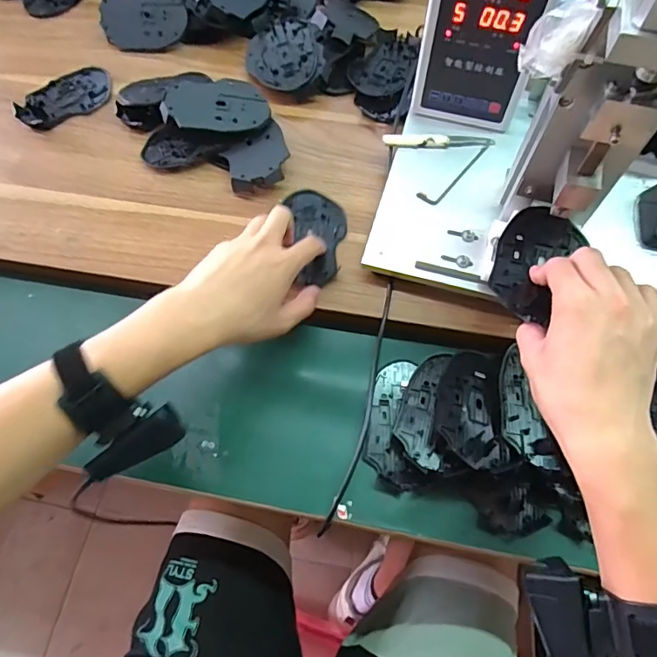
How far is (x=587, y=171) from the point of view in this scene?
35.2 centimetres

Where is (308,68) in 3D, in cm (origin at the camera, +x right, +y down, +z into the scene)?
(-2.3, -30.3, 56.6)

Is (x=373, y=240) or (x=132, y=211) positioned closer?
(x=373, y=240)

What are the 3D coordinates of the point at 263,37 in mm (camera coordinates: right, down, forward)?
(-80, -356, 596)

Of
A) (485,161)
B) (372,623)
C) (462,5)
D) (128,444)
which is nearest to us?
(128,444)

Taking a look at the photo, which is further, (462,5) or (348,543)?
(348,543)

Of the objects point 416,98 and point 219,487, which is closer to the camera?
point 219,487

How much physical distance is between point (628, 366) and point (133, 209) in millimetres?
476

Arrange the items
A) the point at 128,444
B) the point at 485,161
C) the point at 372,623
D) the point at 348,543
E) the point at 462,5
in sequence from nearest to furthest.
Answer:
the point at 128,444 → the point at 462,5 → the point at 485,161 → the point at 372,623 → the point at 348,543

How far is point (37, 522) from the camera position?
1070mm

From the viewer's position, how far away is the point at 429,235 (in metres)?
0.46

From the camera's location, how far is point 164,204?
0.52 metres

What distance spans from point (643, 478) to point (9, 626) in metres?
1.22

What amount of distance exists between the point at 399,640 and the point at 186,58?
0.74 m

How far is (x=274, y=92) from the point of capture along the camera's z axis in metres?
0.57

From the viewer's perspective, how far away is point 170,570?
524 millimetres

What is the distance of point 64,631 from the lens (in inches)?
40.89

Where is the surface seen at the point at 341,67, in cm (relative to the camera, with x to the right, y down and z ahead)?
(1.6, -32.8, 61.2)

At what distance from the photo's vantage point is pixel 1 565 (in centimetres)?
102.9

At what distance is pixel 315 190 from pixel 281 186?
0.04 metres

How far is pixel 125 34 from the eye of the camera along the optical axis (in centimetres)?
61.6

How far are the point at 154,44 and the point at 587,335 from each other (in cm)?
61.3

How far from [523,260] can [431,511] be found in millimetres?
227
